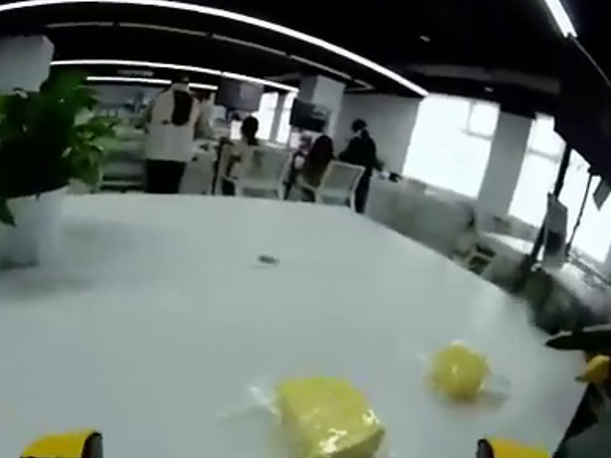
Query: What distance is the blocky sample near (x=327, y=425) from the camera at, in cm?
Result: About 23.1 centimetres
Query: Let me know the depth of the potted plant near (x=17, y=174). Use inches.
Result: About 13.9 inches
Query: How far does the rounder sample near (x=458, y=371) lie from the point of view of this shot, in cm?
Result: About 35.2 centimetres
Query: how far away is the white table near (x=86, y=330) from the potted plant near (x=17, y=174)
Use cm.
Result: About 27.5 centimetres
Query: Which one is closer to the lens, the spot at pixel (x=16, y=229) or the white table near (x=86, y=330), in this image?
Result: The white table near (x=86, y=330)
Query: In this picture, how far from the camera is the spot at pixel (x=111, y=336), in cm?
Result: About 32.3 centimetres
